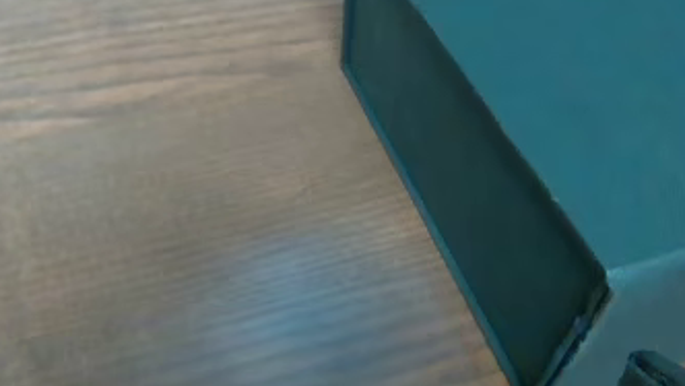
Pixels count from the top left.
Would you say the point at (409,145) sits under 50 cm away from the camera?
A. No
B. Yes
B
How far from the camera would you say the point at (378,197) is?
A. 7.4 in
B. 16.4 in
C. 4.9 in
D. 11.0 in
D
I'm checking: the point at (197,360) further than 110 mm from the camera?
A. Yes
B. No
A
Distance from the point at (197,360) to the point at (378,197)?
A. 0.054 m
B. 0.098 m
B
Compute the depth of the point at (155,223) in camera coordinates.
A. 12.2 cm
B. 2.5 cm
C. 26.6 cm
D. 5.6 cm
C
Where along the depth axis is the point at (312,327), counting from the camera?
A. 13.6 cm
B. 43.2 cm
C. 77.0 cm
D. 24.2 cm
D
